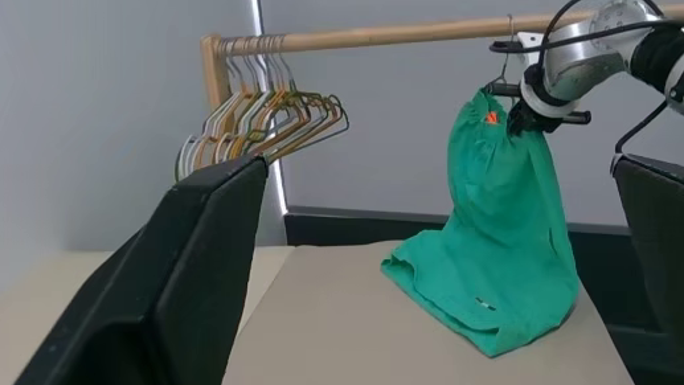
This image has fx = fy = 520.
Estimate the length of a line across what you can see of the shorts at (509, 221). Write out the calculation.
Physical size ≈ 23.3 cm
Edges: (454, 330), (548, 146)
Size in pixels = √((548 - 454)² + (330 - 146)²) = 207 px
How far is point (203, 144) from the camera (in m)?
0.712
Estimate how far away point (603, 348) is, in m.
0.495
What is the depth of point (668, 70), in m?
0.421
